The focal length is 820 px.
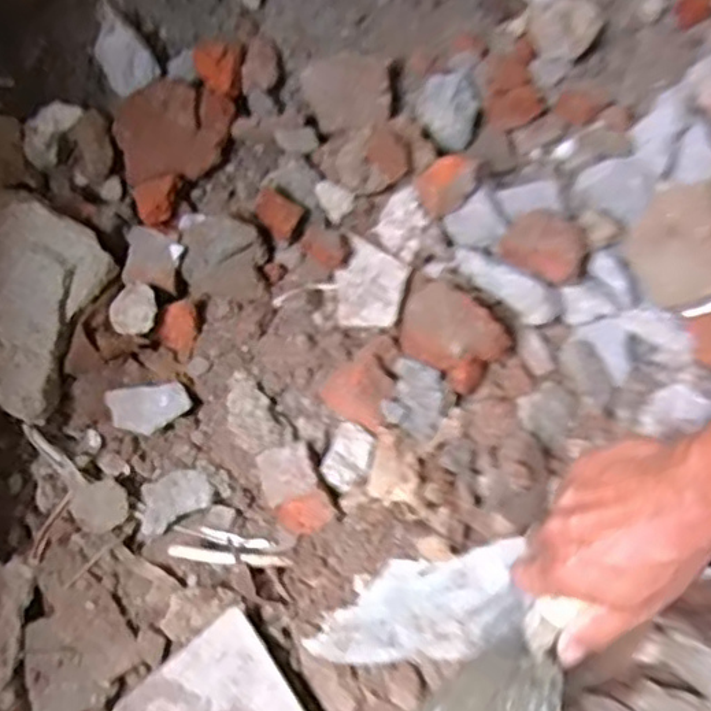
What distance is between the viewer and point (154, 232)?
0.662 metres

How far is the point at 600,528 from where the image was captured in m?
0.423

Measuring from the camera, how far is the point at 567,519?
43.8 cm

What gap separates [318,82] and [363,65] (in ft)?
0.150

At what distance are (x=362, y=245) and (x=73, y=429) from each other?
282 mm

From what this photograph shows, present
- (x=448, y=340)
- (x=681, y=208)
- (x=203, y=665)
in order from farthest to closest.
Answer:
(x=681, y=208) → (x=448, y=340) → (x=203, y=665)

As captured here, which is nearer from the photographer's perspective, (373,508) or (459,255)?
(373,508)

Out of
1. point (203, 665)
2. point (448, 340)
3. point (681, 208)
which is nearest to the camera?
point (203, 665)

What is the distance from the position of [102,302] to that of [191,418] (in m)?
0.117

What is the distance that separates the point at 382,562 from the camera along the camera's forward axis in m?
0.589

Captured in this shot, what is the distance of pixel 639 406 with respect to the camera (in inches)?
26.09

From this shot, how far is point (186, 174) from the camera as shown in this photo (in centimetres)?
69.0

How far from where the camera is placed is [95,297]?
640mm

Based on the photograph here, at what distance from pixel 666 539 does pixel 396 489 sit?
0.222 meters

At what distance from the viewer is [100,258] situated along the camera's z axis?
0.631m

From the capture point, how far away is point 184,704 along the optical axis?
0.558 m

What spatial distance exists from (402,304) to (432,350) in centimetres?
5.4

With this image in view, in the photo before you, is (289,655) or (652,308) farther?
(652,308)

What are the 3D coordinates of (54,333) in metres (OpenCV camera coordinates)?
(-0.233, -0.017, 0.628)

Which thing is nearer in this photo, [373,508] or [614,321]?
[373,508]

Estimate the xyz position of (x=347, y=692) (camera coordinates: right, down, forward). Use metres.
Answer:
(-0.006, 0.237, 0.572)

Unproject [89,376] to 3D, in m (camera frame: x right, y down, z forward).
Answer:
(-0.215, 0.017, 0.658)

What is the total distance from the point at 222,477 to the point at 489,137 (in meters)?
0.390
